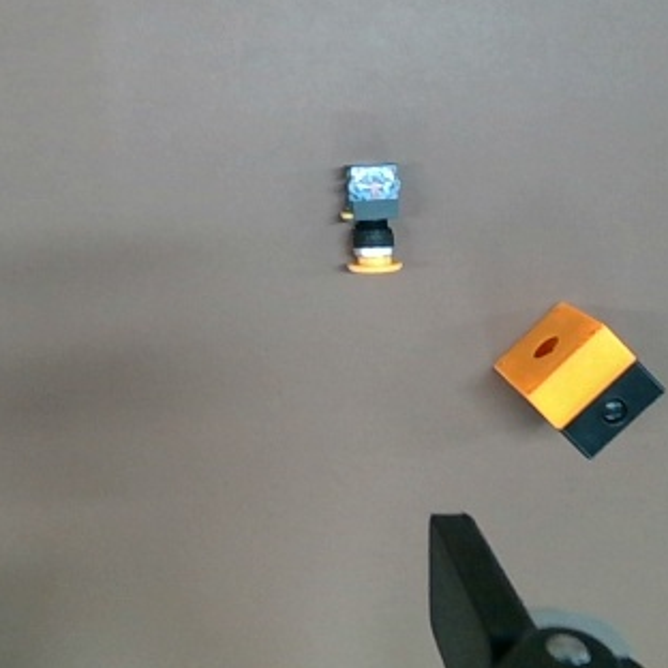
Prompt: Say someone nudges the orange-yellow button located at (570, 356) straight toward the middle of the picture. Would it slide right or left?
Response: left

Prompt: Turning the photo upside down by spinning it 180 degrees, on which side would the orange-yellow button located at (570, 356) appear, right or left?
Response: left

